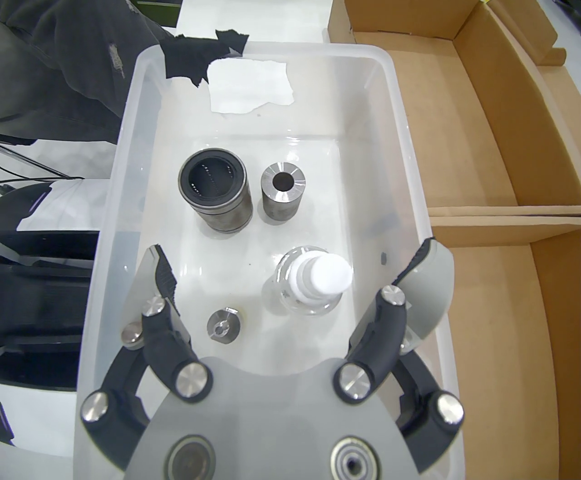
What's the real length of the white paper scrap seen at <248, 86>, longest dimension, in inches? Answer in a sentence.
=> Measured end to end, the white paper scrap seen at <248, 86> is approximately 2.8 in.
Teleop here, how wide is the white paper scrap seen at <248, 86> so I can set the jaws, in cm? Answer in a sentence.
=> The width of the white paper scrap seen at <248, 86> is 4.7 cm.
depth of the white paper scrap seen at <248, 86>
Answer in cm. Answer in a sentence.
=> Relative to the camera, the white paper scrap seen at <248, 86> sits at a depth of 19.0 cm.
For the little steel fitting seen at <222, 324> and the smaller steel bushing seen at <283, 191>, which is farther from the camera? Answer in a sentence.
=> Comparing the smaller steel bushing seen at <283, 191> and the little steel fitting seen at <222, 324>, the more distant object is the smaller steel bushing.
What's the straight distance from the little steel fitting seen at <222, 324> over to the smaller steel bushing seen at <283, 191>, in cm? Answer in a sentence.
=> The segment joining the little steel fitting seen at <222, 324> and the smaller steel bushing seen at <283, 191> has a length of 12.0 cm.
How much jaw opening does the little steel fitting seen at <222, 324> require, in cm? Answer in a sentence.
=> A grasp on the little steel fitting seen at <222, 324> requires a jaw opening of about 2.5 cm.
